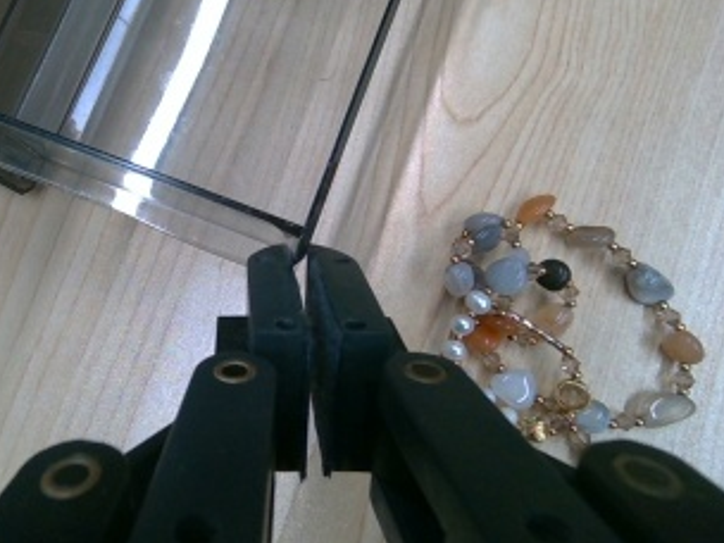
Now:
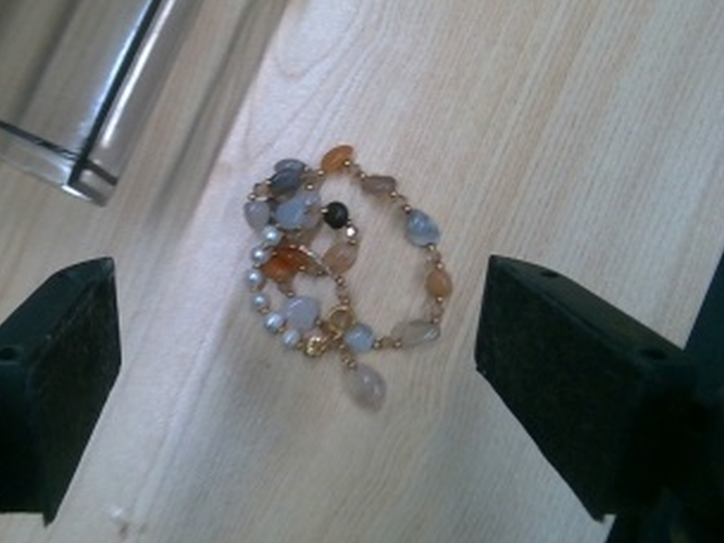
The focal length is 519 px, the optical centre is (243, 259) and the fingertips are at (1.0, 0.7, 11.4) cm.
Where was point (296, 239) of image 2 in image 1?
[507, 304]
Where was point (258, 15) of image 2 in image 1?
[417, 58]
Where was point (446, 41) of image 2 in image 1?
[641, 73]
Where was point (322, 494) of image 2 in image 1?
out of view
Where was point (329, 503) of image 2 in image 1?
out of view
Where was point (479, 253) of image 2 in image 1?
[721, 310]
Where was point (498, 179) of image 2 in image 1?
out of view
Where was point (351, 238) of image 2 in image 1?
[570, 300]
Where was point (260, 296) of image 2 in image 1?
[467, 371]
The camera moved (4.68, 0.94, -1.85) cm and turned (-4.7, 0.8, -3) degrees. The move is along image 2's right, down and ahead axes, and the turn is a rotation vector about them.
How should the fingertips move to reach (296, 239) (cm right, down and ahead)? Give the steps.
Match in image 1: (507, 304)
Lens distortion: small
Corrected for the turn = (507, 304) rotated by (4.7, -0.8, 3) degrees = (495, 275)
Parallax in x = 495 - 296 = 199 px
Pixels from centre = 495 - 243 = 252 px
Depth = (focal length · move right - pixels from centre · move ahead) / parallax = (519 · 4.68 - 252 · (-1.85)) / 199 = (2428.92 - (-466.2)) / 199 = 2895.12 / 199 = 14.5 cm
Right of the camera = (x - centre x) · depth / focal length = (296 - 243) · 14.5 / 519 = 1.5 cm
Down from the camera = (y - centre y) · depth / focal length = (239 - 259) · 14.5 / 519 = -0.6 cm
Offset = (right, down, depth) - fingertips = (1.5, -0.6, 14.5) - (1.0, 0.7, 11.4) = (0.5, -1.3, 3.1) cm
Would the fingertips close on that exact spot? no
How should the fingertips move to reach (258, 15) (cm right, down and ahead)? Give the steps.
Match in image 1: (417, 58)
Lens distortion: small
Corrected for the turn = (417, 58) rotated by (4.7, -0.8, 3) degrees = (427, 18)
Parallax in x = 427 - 258 = 169 px
Pixels from centre = 427 - 243 = 184 px
Depth = (focal length · move right - pixels from centre · move ahead) / parallax = (519 · 4.68 - 184 · (-1.85)) / 169 = (2428.92 - (-340.4)) / 169 = 2769.32 / 169 = 16.4 cm
Right of the camera = (x - centre x) · depth / focal length = (258 - 243) · 16.4 / 519 = 0.5 cm
Down from the camera = (y - centre y) · depth / focal length = (15 - 259) · 16.4 / 519 = -7.7 cm
Offset = (right, down, depth) - fingertips = (0.5, -7.7, 16.4) - (1.0, 0.7, 11.4) = (-0.5, -8.4, 5.0) cm
Would the fingertips close on that exact spot? no
